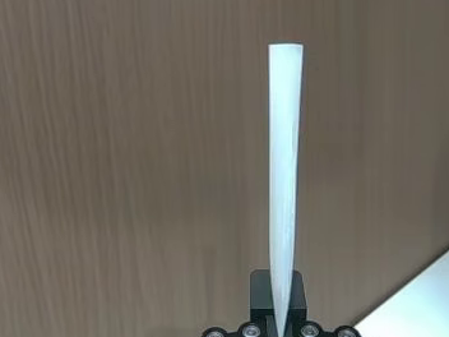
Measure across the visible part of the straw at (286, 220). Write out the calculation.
Real size ≈ 8.8 cm
Endpoints: (286, 44), (286, 321)
Size in the image = 321 − 44 = 277 px
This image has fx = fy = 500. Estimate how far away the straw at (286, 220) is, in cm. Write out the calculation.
Depth = focal length × real size / size in the image = 500 × 8.8 / 277 = 15.9 cm
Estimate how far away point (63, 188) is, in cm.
27.9
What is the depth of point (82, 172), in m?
0.287
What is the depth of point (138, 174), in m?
0.317
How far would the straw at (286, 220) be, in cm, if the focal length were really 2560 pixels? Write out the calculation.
Depth = focal length × real size / size in the image = 2560 × 8.8 / 277 = 81.3 cm
